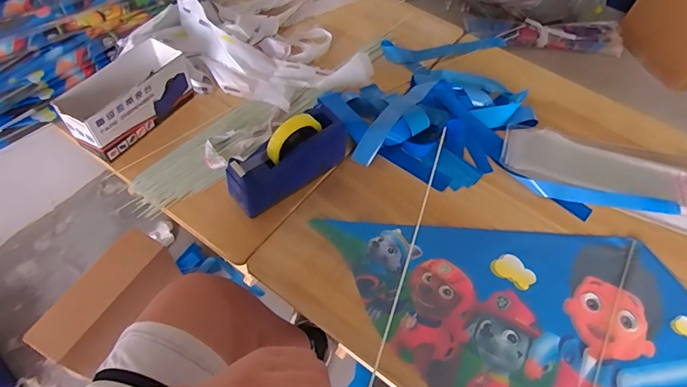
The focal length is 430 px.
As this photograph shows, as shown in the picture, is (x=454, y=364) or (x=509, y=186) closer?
(x=454, y=364)

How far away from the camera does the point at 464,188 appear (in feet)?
2.52

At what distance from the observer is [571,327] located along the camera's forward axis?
643 mm

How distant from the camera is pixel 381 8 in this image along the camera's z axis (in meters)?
1.02

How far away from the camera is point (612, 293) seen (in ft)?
2.21

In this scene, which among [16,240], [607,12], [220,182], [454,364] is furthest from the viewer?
[607,12]

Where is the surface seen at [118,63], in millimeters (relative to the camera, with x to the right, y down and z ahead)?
(-385, -222, 735)

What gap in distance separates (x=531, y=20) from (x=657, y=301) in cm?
146.2

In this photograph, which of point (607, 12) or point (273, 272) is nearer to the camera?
point (273, 272)

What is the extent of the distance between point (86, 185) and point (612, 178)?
1338mm

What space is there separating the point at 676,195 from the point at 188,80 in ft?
3.04

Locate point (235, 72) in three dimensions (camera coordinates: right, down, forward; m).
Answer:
(-0.213, -0.239, 0.846)

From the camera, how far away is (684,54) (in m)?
1.61

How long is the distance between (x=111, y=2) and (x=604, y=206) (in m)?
1.01

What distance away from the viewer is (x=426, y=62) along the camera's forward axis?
0.95m

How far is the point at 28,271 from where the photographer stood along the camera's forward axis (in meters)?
1.14

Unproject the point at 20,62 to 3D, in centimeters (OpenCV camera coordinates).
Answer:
(-57.5, -23.4, 76.6)

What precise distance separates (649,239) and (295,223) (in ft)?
1.98

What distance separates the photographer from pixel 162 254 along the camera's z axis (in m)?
0.82

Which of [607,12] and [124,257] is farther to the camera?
[607,12]

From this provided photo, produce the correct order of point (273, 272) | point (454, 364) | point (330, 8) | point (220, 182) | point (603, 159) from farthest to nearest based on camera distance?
point (330, 8) → point (603, 159) → point (220, 182) → point (273, 272) → point (454, 364)

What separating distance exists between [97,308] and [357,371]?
61.0 centimetres

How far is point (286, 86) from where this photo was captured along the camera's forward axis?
0.85 m
